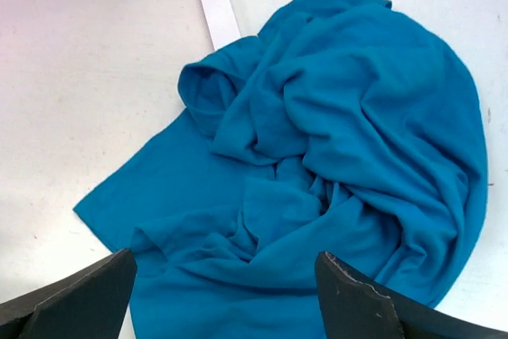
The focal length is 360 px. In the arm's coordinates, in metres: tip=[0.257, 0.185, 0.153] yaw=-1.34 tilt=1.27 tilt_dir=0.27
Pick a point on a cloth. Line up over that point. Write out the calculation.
Cloth: at (327, 134)
Going straight down, the gripper lands at: (249, 302)
Error right in the picture ≈ 0.057 m
Error up in the picture ≈ 0.103 m
Picture right, in the arm's axes = (cos(yaw), sin(yaw)) = (cos(-1.34), sin(-1.34)) = (0.229, -0.973)
Picture up, in the arm's axes = (-sin(yaw), cos(yaw)) = (0.973, 0.229)
Move = error right * picture right + error up * picture up = 0.057 * (0.229, -0.973) + 0.103 * (0.973, 0.229) = (0.113, -0.032) m
Goal = tip + move = (0.257, 0.185) + (0.113, -0.032) = (0.370, 0.153) m
Length of the move = sqrt(0.113^2 + (-0.032)^2) = 0.117 m
Lined up already (within 0.02 m)? 0.117 >= 0.02, so no
